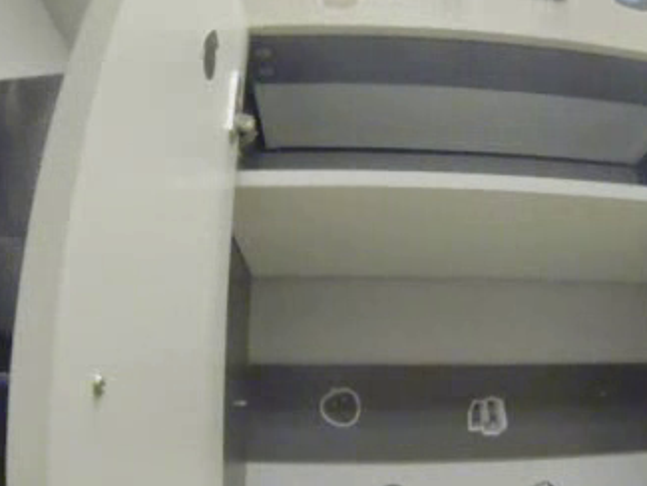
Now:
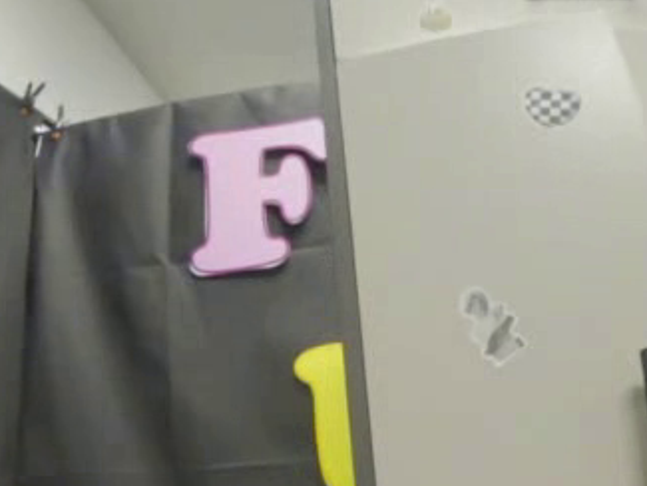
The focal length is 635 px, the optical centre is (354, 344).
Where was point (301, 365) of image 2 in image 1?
hidden
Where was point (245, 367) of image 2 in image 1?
hidden
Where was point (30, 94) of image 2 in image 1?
out of view
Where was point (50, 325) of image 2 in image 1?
out of view
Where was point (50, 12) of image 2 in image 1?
out of view
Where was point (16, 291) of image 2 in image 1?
out of view
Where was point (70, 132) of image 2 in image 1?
out of view
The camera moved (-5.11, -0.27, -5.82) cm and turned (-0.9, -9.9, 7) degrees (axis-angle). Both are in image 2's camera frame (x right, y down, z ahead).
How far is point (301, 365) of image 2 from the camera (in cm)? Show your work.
In image 1: hidden, so can't triangulate
Depth ≈ 106.4 cm
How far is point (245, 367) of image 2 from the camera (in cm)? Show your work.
In image 1: hidden, so can't triangulate
Depth ≈ 107.2 cm
